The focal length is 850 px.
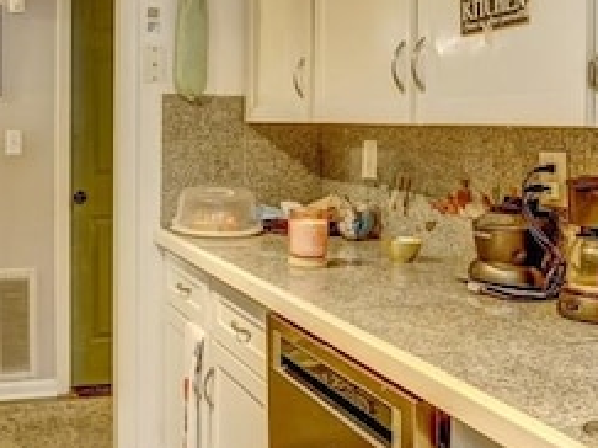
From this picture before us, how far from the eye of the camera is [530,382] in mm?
1328

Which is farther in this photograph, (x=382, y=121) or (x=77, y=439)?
(x=77, y=439)

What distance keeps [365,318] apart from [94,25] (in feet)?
8.64

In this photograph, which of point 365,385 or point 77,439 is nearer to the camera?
point 365,385

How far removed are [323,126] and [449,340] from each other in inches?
70.0

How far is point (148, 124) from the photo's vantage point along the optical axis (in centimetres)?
296

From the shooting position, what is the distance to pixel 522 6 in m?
1.64

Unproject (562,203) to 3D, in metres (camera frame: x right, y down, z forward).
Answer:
(0.58, -0.05, 2.01)

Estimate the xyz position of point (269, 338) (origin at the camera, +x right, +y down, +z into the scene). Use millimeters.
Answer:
(-76, 267, 2019)

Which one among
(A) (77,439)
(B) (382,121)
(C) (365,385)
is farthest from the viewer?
(A) (77,439)

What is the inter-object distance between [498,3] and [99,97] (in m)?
2.55

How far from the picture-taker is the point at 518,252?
1971mm

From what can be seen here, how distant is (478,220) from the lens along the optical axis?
201cm

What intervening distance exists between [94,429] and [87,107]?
4.77 feet

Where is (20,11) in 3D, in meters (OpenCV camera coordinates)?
(-1.27, -0.97, 3.70)

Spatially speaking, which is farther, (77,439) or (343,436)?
(77,439)

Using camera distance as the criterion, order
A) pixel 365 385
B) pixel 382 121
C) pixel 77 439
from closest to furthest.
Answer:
1. pixel 365 385
2. pixel 382 121
3. pixel 77 439

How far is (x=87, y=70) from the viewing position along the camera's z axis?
385 cm

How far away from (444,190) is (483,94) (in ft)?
2.39

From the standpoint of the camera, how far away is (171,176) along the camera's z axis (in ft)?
9.89

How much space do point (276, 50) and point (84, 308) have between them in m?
1.82

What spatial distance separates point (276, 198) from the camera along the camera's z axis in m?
3.19

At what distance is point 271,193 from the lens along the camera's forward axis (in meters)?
3.18
